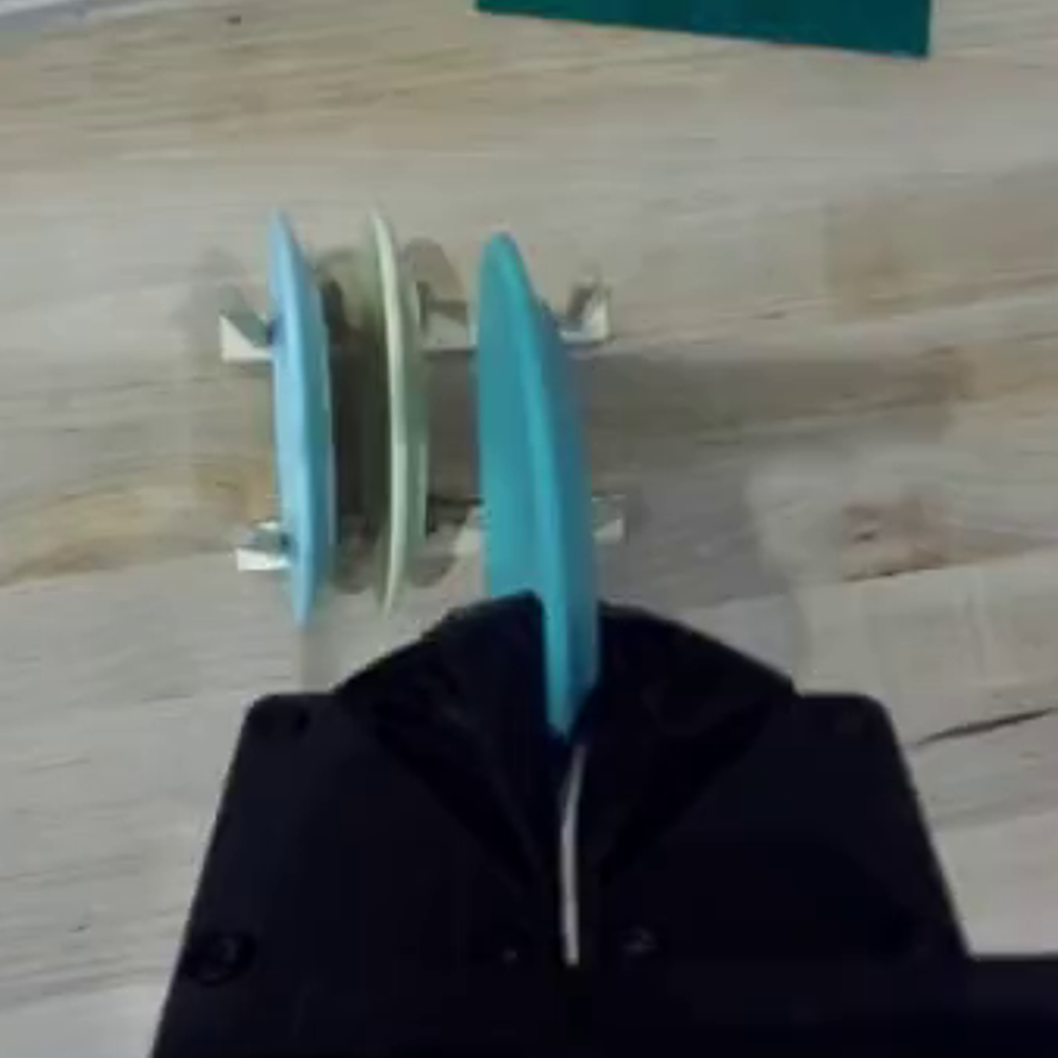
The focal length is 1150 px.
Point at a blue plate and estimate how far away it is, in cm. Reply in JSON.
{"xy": [302, 380], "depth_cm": 26.9}
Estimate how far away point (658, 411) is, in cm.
39.7
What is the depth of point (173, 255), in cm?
38.3
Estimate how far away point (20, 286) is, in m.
0.378
